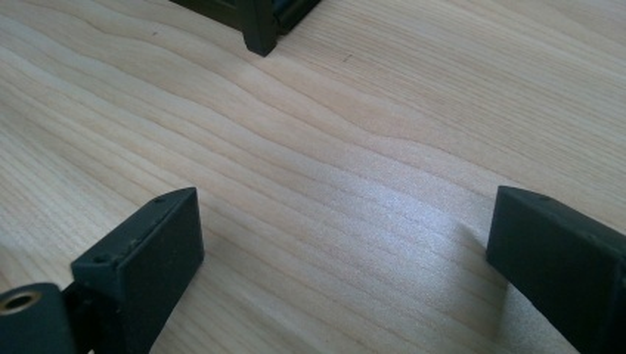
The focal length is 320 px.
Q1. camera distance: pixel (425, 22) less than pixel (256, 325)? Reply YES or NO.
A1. NO.

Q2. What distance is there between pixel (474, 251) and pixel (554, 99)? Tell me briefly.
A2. 7.6 centimetres

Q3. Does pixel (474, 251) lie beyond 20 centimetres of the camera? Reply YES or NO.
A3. NO.

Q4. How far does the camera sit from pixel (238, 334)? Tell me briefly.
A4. 8.8 centimetres.

